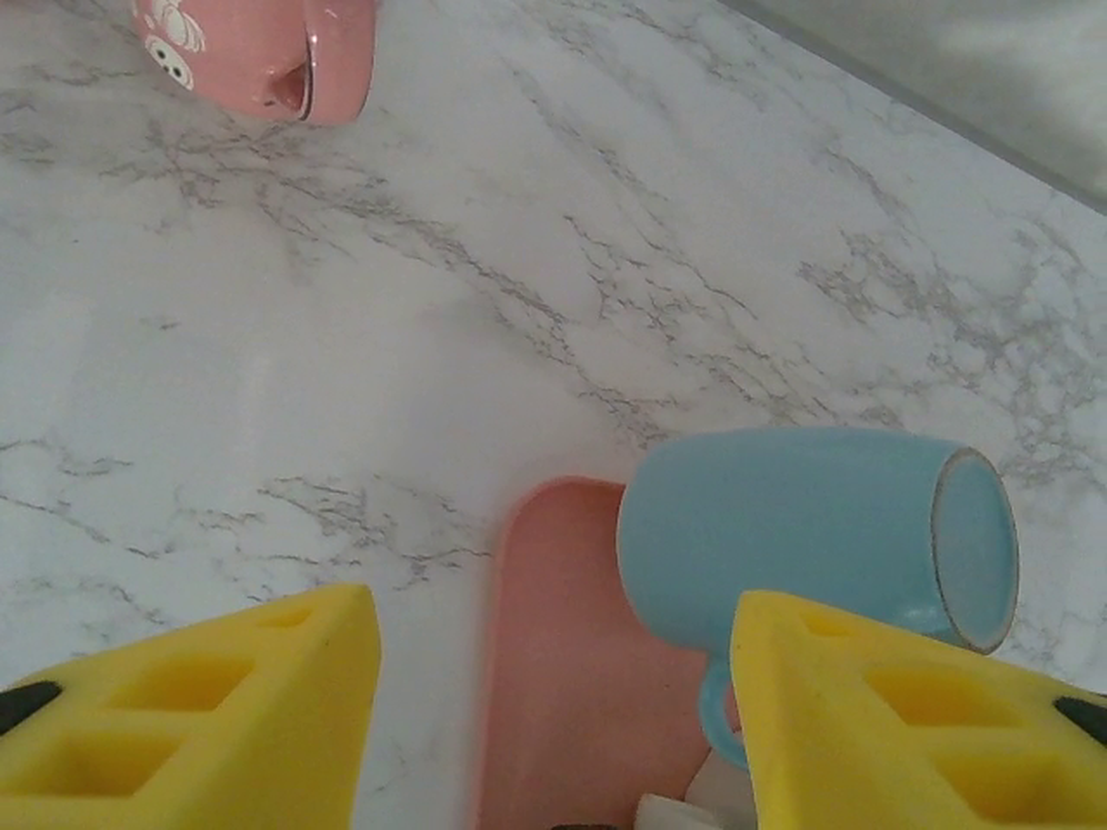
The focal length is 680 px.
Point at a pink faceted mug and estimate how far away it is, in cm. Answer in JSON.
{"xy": [267, 59], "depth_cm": 22.8}
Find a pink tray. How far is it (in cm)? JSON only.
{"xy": [590, 699], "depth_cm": 27.6}
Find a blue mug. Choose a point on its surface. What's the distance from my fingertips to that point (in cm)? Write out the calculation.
Where the fingertips would meet: at (558, 623), depth ≈ 9.5 cm
Blue mug: at (886, 526), depth ≈ 17.9 cm
Ahead = object depth - fingertip depth = 17.9 - 9.5 = 8.4 cm
Right of the fingertips ≈ 8.8 cm
Down from the fingertips ≈ 0.1 cm
Straight-line distance = sqrt(ahead^2 + right^2 + down^2) = sqrt(8.4^2 + 8.8^2 + 0.1^2) = 12.2 cm
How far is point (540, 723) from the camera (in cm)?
26.4
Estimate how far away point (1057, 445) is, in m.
0.48
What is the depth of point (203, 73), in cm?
24.0
